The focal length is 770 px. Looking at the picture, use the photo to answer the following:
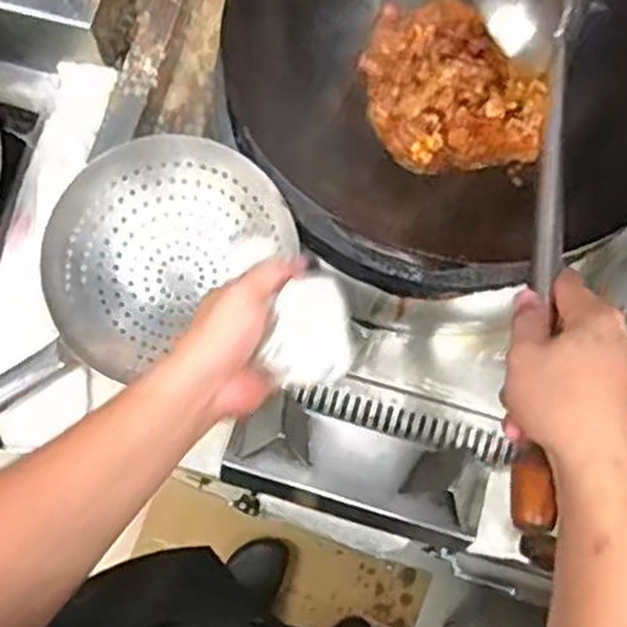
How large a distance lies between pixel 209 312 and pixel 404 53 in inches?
15.83

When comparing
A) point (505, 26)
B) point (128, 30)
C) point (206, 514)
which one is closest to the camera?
point (505, 26)

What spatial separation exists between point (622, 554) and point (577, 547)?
22mm

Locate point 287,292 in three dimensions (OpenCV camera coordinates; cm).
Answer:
(-1.8, -1.2, 53.6)

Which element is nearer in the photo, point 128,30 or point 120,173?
point 120,173

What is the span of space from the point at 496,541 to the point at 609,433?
336 mm

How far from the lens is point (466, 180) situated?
770 millimetres

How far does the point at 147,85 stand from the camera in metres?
0.849

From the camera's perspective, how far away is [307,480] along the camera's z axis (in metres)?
0.713

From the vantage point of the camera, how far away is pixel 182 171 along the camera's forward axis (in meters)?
0.794

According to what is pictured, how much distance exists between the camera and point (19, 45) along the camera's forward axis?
916mm

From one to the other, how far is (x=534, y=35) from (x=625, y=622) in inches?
19.88

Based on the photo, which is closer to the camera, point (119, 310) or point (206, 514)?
point (119, 310)

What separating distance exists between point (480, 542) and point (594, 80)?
1.457 feet

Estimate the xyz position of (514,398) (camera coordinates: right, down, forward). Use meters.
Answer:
(0.115, 0.050, 0.443)

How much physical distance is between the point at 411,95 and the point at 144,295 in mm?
329

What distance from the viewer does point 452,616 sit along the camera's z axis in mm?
1321

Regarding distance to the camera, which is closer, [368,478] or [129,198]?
[368,478]

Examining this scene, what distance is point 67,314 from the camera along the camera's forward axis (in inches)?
29.83

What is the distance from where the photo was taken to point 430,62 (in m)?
0.774

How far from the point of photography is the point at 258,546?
137.6 cm

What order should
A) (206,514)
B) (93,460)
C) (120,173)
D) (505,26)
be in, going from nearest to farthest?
(93,460) → (505,26) → (120,173) → (206,514)

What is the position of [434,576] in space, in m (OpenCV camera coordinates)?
(0.218, 0.477, 1.353)
